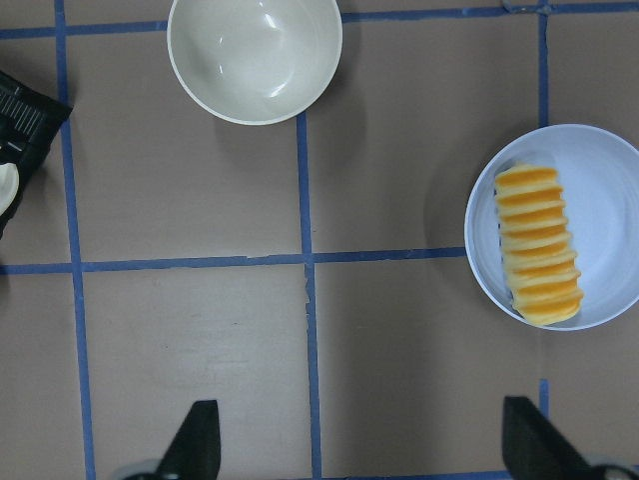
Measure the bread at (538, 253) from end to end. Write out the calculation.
True size ~ 15.2 cm
Opposite edges: (521, 163), (551, 323)
Size in pixels = sqrt((551 - 521)**2 + (323 - 163)**2) = 163 px
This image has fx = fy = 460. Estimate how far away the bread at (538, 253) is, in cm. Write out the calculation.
Depth = focal length * true size / size in pixels = 460 * 15.2 / 163 = 42.9 cm
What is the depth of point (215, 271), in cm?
47.9
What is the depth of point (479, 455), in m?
0.488
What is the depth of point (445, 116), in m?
0.468
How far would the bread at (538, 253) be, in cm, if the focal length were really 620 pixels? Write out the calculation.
Depth = focal length * true size / size in pixels = 620 * 15.2 / 163 = 57.8 cm
